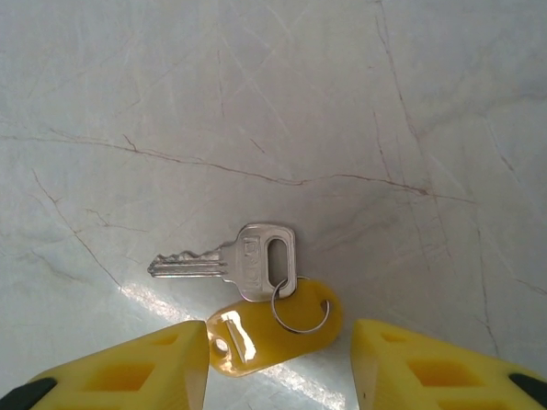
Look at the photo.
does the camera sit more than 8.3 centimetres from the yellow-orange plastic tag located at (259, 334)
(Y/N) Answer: Y
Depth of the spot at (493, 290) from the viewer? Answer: 10.2 centimetres
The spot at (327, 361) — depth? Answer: 11.3 centimetres
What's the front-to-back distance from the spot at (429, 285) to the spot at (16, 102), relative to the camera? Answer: 3.2 centimetres
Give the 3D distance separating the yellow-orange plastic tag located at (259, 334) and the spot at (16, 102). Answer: 12.6 centimetres
